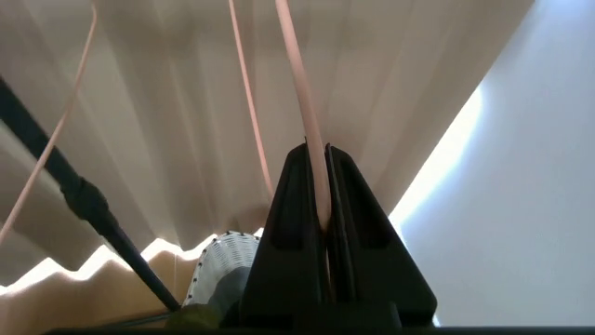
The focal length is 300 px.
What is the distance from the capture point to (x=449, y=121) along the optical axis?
0.764m

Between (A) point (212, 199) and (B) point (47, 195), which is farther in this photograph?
(A) point (212, 199)

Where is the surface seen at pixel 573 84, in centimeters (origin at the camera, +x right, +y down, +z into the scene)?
(49.7, -15.2, 52.6)

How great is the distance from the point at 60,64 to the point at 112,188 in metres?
0.373

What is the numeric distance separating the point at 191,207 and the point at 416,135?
0.717 m

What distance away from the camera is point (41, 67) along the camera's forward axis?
48.6 centimetres

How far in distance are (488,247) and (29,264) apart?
1.328 m

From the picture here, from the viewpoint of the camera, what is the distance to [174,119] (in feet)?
2.177

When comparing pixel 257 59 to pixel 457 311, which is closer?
pixel 257 59

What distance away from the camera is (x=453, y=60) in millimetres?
661

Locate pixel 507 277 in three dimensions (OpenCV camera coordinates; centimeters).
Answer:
(50.1, 25.4, 69.7)

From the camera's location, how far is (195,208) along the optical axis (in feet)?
3.214

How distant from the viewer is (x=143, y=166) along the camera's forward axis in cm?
75.5

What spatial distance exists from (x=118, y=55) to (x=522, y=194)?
0.840 m

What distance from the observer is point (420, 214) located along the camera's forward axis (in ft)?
3.141

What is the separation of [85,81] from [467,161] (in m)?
0.851

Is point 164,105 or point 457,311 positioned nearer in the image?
point 164,105

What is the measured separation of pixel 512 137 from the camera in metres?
0.640

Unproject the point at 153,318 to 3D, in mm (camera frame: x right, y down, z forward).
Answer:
(-429, 456, 913)

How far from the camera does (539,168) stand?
59.8 centimetres

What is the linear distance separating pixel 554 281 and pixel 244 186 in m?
0.797
